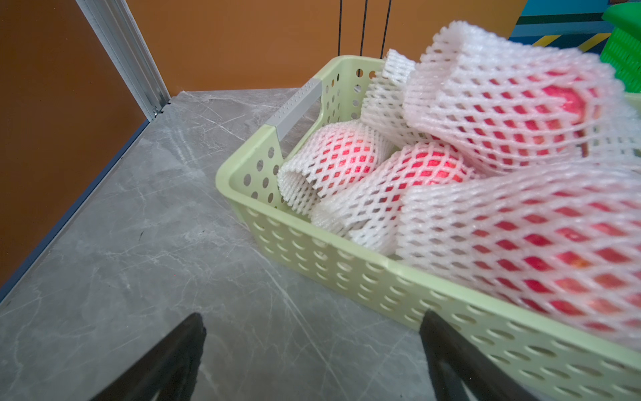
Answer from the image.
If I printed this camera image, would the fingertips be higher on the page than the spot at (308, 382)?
Yes.
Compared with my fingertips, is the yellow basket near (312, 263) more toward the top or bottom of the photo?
Top.
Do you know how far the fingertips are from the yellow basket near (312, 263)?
About 45 millimetres.
